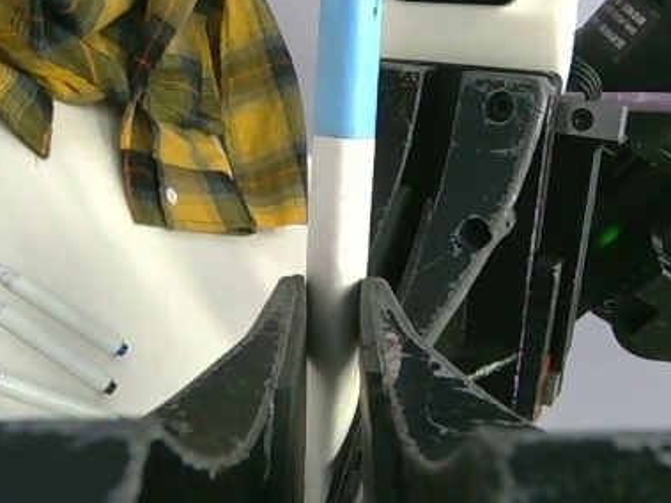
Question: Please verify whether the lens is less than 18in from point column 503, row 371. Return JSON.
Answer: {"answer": true}

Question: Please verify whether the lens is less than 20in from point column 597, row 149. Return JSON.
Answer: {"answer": true}

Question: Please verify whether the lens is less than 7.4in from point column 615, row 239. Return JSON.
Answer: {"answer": false}

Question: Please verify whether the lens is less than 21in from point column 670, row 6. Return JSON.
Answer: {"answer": true}

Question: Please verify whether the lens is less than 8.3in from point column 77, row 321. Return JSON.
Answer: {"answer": false}

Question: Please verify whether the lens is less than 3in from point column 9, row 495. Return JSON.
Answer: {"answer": true}

